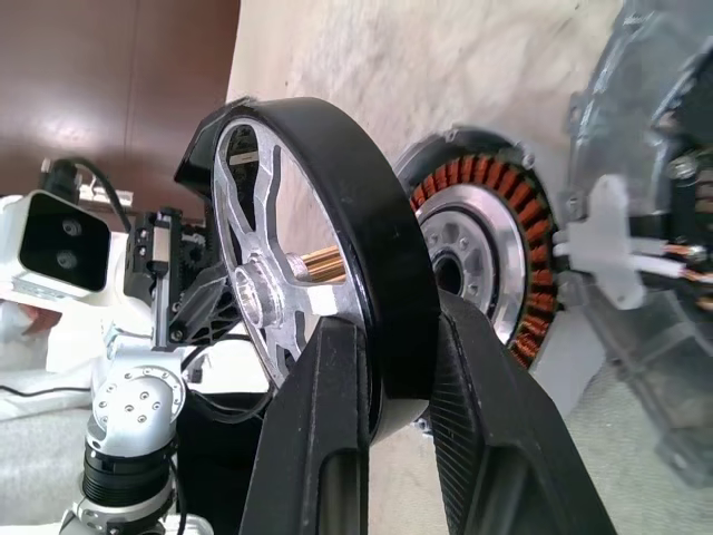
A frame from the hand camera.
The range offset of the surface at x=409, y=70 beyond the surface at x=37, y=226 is 3.4 centimetres.
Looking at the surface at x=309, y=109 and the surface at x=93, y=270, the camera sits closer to the surface at x=309, y=109.
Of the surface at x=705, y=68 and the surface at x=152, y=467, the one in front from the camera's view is the surface at x=705, y=68.
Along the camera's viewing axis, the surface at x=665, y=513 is 10.9 centimetres out.
